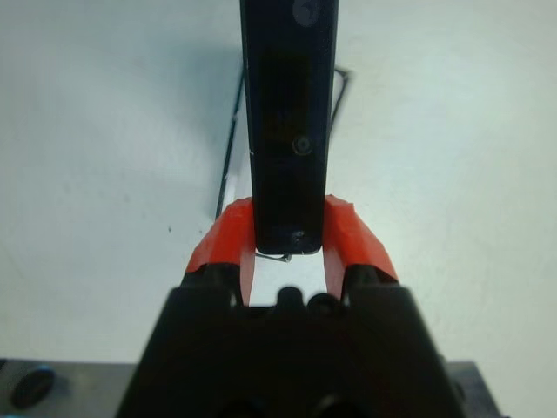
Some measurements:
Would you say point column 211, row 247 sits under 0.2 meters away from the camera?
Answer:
Yes.
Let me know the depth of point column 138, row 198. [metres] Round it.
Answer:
Approximately 0.16 meters.
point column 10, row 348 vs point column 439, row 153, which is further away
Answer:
Point column 10, row 348.
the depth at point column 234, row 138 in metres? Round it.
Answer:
Approximately 0.14 meters.
